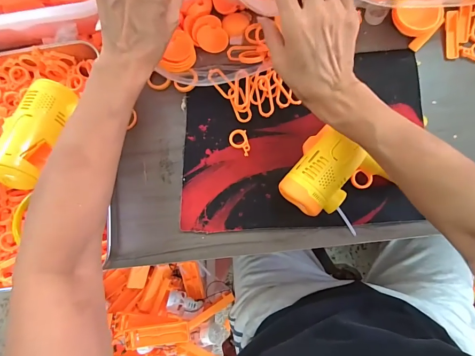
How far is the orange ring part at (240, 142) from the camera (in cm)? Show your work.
Opposite edges: (245, 129), (245, 156)
Physical size ≈ 3.7 cm
Apparent size = 156 - 129 = 27 px
Focal length ≈ 310 px
Distance = focal length × physical size / apparent size = 310 × 3.7 / 27 = 42.5 cm
